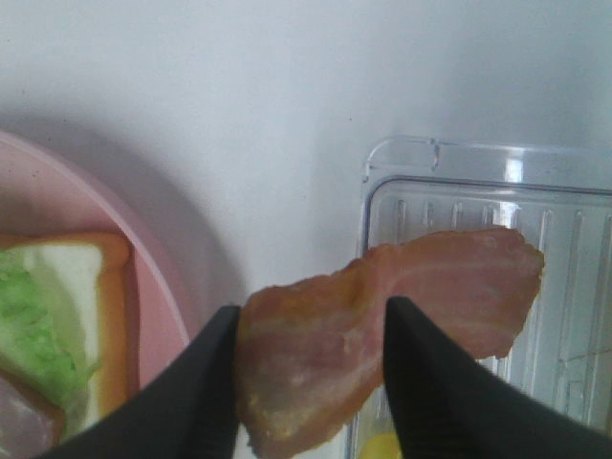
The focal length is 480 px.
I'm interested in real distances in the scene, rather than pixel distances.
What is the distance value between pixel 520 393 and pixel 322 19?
0.150 m

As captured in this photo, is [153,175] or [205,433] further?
[153,175]

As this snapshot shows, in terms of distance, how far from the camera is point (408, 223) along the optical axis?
18.7 cm

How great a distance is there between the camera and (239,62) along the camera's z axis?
18.7 centimetres

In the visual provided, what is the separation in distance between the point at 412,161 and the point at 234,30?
0.085 meters

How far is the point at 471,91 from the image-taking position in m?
0.182

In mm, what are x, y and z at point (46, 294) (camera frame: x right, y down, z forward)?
(-89, 28, 167)

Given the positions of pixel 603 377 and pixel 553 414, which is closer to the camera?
pixel 553 414

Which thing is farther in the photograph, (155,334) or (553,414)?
(155,334)

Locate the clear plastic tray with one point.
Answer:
(574,249)

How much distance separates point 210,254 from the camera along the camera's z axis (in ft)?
0.637

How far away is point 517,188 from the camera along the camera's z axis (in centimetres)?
18.6

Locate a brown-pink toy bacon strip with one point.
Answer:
(379, 316)

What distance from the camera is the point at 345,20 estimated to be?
0.182m

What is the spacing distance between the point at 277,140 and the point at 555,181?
109 millimetres

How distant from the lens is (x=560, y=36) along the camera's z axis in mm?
177

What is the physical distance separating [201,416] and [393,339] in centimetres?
4.7

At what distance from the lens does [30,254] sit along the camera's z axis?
0.556 feet

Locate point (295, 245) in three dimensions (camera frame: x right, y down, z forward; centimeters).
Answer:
(-0.4, 1.3, 19.1)
